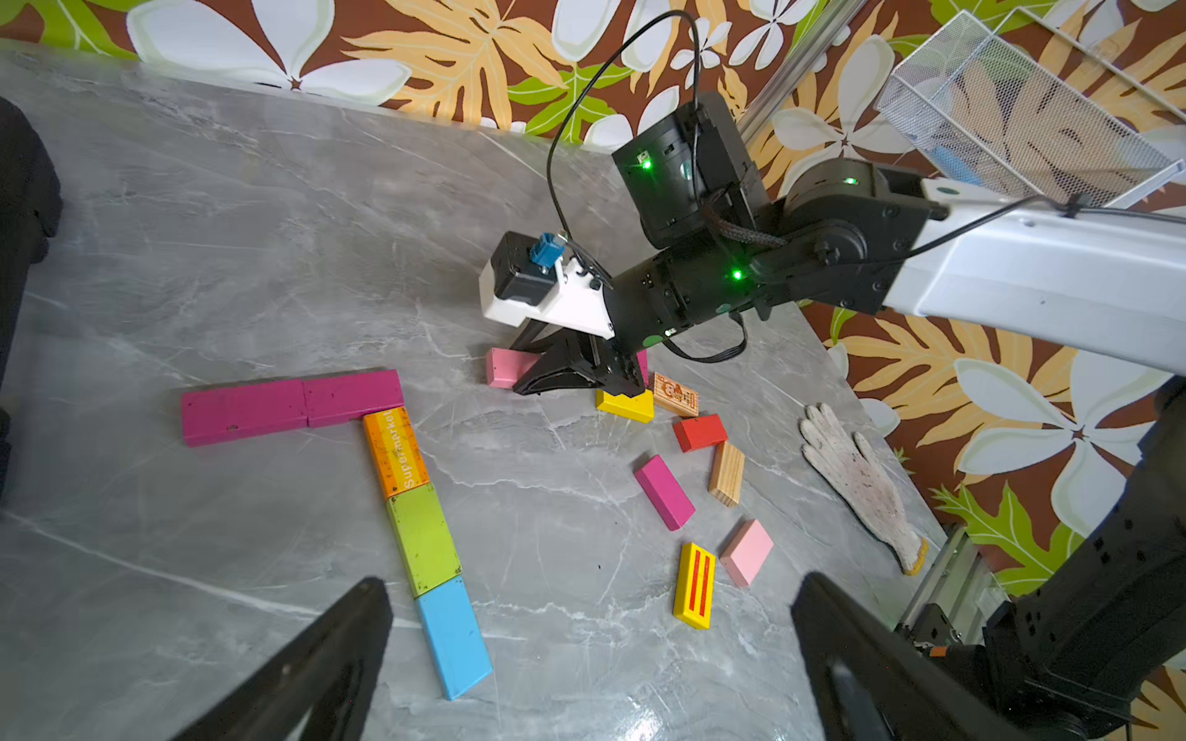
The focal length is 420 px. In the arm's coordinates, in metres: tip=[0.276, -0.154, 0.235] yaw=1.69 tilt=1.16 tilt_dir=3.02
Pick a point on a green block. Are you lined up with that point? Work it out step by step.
Green block: at (424, 539)
Where the gripper would land, going straight down: (413, 658)
Offset right in the picture ≈ -0.011 m (measured in the arm's xy plane; from this camera angle, the point appears right of the landing spot)
Offset up in the picture ≈ 0.060 m
Picture right, in the arm's axes = (cos(yaw), sin(yaw)) = (cos(1.69), sin(1.69)) = (-0.119, 0.993)
Picture up, in the arm's axes = (-sin(yaw), cos(yaw)) = (-0.993, -0.119)
Move = offset right · picture right + offset up · picture up = -0.011 · (-0.119, 0.993) + 0.060 · (-0.993, -0.119) = (-0.058, -0.018) m
New position = tip + move = (0.276, -0.154) + (-0.058, -0.018) = (0.218, -0.172) m
Length of the move = √((-0.058)² + (-0.018)²) = 0.061 m
Lined up (within 0.02 m)? 0.061 ≥ 0.02, so no
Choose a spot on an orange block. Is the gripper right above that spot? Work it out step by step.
Orange block: at (395, 451)
Where the gripper would land, going straight down: (413, 658)
Offset right in the picture ≈ -0.042 m
Offset up in the picture ≈ 0.111 m
Picture right, in the arm's axes = (cos(yaw), sin(yaw)) = (cos(1.69), sin(1.69)) = (-0.119, 0.993)
Picture up, in the arm's axes = (-sin(yaw), cos(yaw)) = (-0.993, -0.119)
Move = offset right · picture right + offset up · picture up = -0.042 · (-0.119, 0.993) + 0.111 · (-0.993, -0.119) = (-0.105, -0.055) m
New position = tip + move = (0.276, -0.154) + (-0.105, -0.055) = (0.171, -0.209) m
Length of the move = √((-0.105)² + (-0.055)²) = 0.119 m
Lined up (within 0.02 m)? 0.119 ≥ 0.02, so no
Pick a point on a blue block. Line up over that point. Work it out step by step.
Blue block: at (452, 635)
Where the gripper would land, going straight down: (413, 658)
Offset right in the picture ≈ 0.017 m
Offset up in the picture ≈ 0.010 m
Picture right, in the arm's axes = (cos(yaw), sin(yaw)) = (cos(1.69), sin(1.69)) = (-0.119, 0.993)
Picture up, in the arm's axes = (-sin(yaw), cos(yaw)) = (-0.993, -0.119)
Move = offset right · picture right + offset up · picture up = 0.017 · (-0.119, 0.993) + 0.010 · (-0.993, -0.119) = (-0.012, 0.016) m
New position = tip + move = (0.276, -0.154) + (-0.012, 0.016) = (0.264, -0.138) m
Length of the move = √((-0.012)² + 0.016²) = 0.02000 m
Lined up before the move (within 0.02 m)? 0.02000 ≥ 0.02, so no
